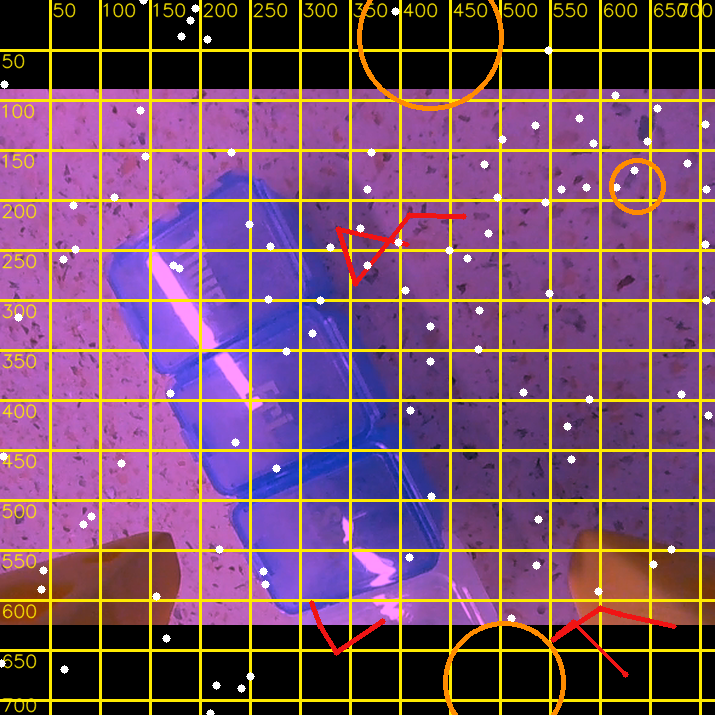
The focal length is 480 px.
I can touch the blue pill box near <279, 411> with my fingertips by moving 1.9 cm left, 2.4 cm up and 1.4 cm forward.
